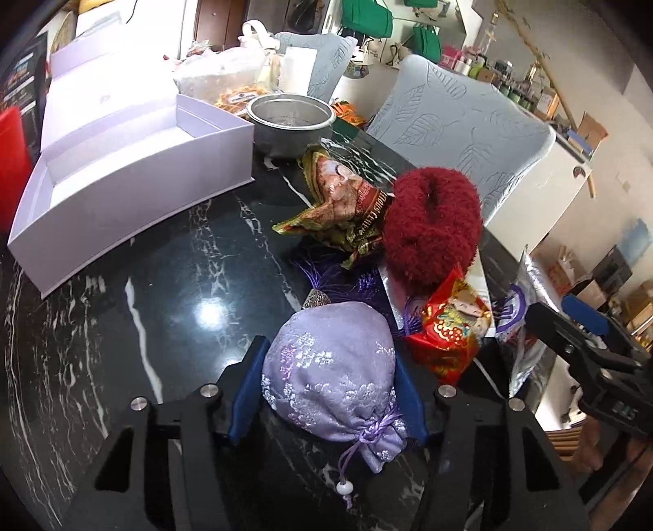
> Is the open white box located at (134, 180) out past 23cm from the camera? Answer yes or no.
no
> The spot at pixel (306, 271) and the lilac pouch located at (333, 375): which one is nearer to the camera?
That would be the lilac pouch located at (333, 375).
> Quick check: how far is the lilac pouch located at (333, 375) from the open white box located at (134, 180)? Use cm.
About 17.4cm.
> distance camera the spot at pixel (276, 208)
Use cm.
The depth is 19.9cm.
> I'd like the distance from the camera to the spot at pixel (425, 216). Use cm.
Approximately 13.2cm.
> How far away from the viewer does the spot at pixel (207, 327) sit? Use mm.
It's about 127mm away.
